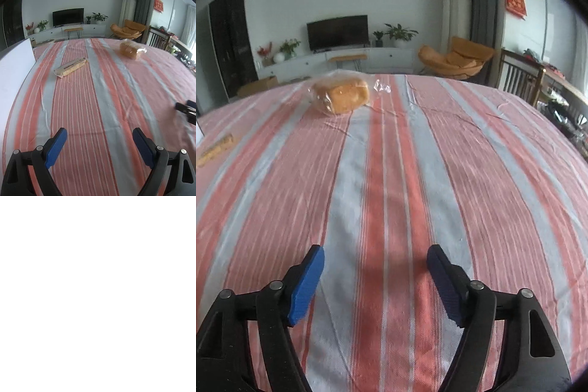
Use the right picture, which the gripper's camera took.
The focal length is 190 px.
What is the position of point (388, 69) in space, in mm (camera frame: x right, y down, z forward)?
(-4, -1778, 2186)

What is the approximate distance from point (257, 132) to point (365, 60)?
8.347ft

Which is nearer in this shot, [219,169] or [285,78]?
[219,169]

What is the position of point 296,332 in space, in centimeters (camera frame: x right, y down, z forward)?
(-5.7, 8.6, 8.2)

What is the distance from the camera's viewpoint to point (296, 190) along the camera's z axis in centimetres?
15.7

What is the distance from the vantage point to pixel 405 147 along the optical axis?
20.3cm

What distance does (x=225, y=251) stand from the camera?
10.8 cm

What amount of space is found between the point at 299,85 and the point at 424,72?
234.1 centimetres

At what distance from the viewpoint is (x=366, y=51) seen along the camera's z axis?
196.0 centimetres

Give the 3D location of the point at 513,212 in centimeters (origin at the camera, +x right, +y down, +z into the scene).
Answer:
(11.6, 1.5, 15.0)

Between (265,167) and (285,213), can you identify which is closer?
(285,213)

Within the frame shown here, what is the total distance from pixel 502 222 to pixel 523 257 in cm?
3.7

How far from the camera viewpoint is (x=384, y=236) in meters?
0.132

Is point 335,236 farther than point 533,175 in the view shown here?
No

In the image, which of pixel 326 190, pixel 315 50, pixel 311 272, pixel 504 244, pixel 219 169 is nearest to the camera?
pixel 311 272

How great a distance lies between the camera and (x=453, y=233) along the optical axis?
0.135 m

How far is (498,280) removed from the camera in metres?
0.110

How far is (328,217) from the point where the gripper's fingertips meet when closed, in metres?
0.046

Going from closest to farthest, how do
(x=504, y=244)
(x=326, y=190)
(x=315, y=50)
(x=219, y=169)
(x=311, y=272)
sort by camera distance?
(x=311, y=272) → (x=504, y=244) → (x=326, y=190) → (x=219, y=169) → (x=315, y=50)

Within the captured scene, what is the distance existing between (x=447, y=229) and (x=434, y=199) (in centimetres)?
3.0

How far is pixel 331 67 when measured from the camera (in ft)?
6.846

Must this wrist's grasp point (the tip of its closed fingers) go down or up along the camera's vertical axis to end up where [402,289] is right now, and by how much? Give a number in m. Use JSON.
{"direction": "down", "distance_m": 0.020}

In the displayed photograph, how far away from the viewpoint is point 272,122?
251 millimetres

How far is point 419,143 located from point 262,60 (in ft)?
10.975

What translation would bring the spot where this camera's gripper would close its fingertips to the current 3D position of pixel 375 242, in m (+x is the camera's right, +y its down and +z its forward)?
(0.000, -0.006, 0.000)

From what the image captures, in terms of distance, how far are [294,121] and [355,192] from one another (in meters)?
0.188

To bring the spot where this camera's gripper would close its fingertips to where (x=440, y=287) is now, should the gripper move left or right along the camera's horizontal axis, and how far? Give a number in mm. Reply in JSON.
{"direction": "right", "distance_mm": 39}
